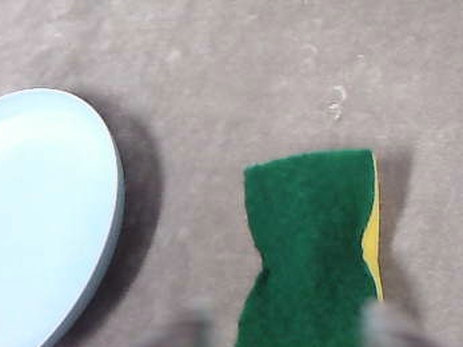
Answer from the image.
I need to line up with the sponge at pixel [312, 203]. How far sideways? Give it in cm. Answer: Right by 1.1 cm
Estimate the distance from the camera to the sponge. Give it in cm. Answer: 27.9 cm
